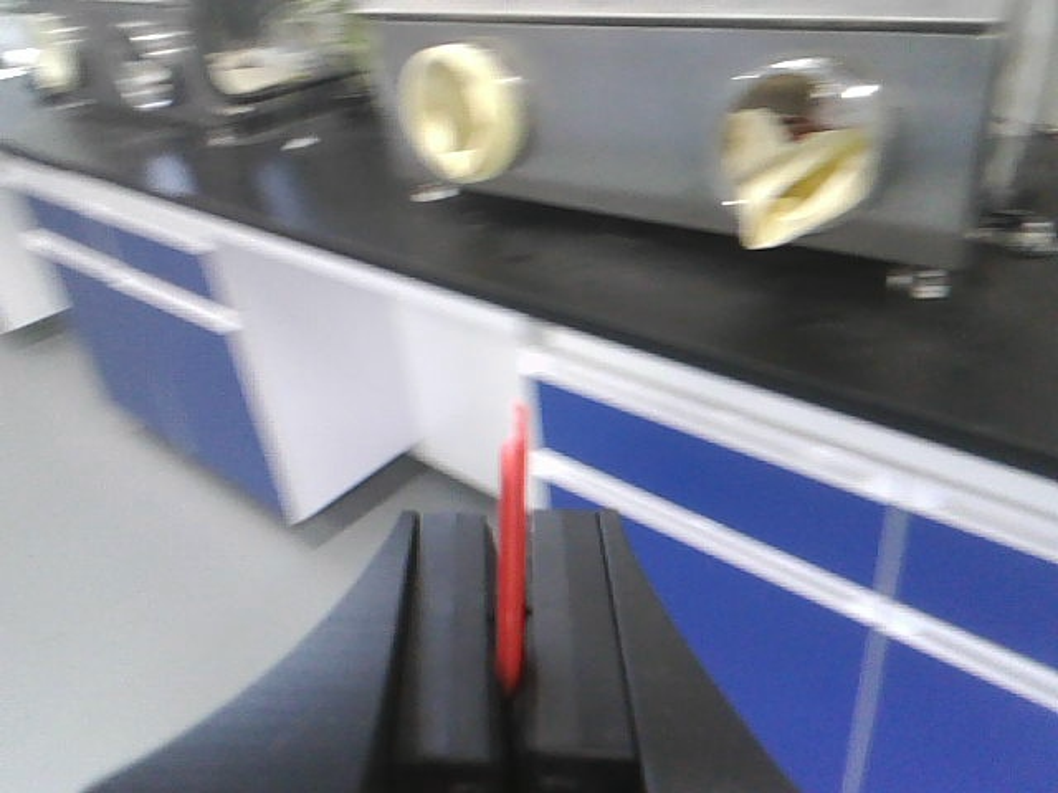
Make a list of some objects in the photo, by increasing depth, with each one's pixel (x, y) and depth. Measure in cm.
- blue cabinet: [1004, 595]; 64.8 cm
- metal dispenser box: [888, 129]; 68.6 cm
- blue cabinet: [835, 529]; 72.4 cm
- blue cabinet: [939, 727]; 75.3 cm
- blue cabinet: [789, 664]; 84.7 cm
- blue cabinet: [176, 375]; 165.1 cm

